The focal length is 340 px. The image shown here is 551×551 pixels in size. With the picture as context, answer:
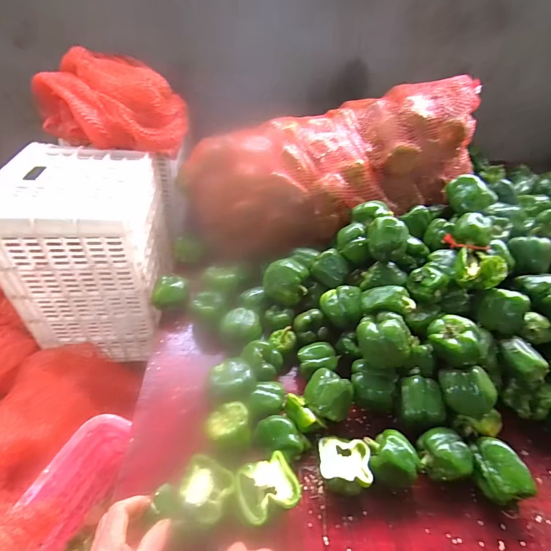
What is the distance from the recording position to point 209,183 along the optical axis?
77.2 cm

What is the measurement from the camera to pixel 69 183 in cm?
73.8

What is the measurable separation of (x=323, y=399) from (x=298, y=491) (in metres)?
0.137

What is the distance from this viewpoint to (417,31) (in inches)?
38.01

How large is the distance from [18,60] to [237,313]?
112.0 centimetres

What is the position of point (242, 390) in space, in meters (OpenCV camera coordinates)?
(-0.054, 0.189, 0.566)

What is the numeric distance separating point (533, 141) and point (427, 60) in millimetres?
501

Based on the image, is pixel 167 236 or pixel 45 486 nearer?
pixel 45 486

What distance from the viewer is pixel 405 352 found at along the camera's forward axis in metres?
0.558

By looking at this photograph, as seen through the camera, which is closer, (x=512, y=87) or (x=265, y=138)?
(x=265, y=138)

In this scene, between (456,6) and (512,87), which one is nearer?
(456,6)

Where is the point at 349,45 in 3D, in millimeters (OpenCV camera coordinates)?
(227, -707, 1055)

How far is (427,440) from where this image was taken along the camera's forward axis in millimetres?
529

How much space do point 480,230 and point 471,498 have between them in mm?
436

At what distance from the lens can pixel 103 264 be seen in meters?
0.727

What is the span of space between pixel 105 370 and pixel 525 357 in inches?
34.07

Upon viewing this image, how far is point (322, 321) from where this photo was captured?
2.169ft

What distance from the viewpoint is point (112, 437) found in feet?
2.080

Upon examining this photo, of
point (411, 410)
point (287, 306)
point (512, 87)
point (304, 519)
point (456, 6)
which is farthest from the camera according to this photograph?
point (512, 87)

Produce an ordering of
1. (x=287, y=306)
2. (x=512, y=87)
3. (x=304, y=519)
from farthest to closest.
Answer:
(x=512, y=87)
(x=287, y=306)
(x=304, y=519)

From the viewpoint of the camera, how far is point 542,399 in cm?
57.8

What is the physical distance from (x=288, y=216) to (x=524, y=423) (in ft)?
1.907

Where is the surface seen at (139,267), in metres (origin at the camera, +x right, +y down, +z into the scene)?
(-0.292, -0.018, 0.742)
